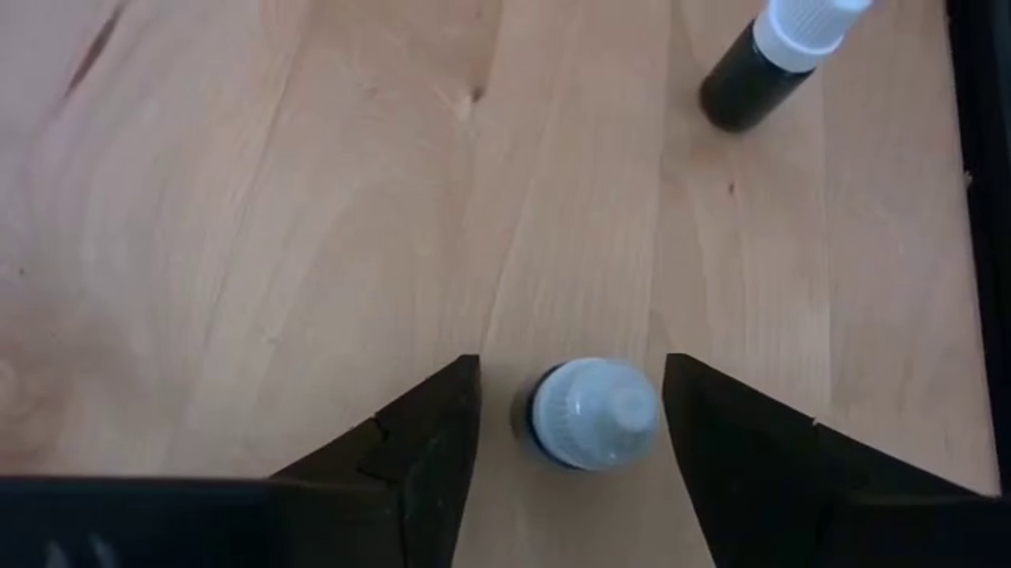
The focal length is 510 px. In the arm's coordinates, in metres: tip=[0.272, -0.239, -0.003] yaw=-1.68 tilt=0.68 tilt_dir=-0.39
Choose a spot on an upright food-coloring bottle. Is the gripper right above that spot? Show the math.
Upright food-coloring bottle: at (588, 414)
Spot straight below the gripper: (557, 378)
Gap right in the picture ≈ -0.006 m, after correcting for the viewing angle (in raw pixels, the point is right of the landing spot)
Gap up in the picture ≈ -0.009 m
Picture right, in the arm's axes = (cos(yaw), sin(yaw)) = (cos(-1.68), sin(-1.68)) = (-0.109, -0.994)
Picture up, in the arm's axes = (-sin(yaw), cos(yaw)) = (0.994, -0.109)
Move = gap right × picture right + gap up × picture up = -0.006 × (-0.109, -0.994) + (-0.009) × (0.994, -0.109) = (-0.008, 0.007) m
New position = tip + move = (0.272, -0.239) + (-0.008, 0.007) = (0.264, -0.232) m
Distance to move = √((-0.008)² + 0.007²) = 0.011 m
Lined up (within 0.02 m)? 0.011 < 0.02, so yes
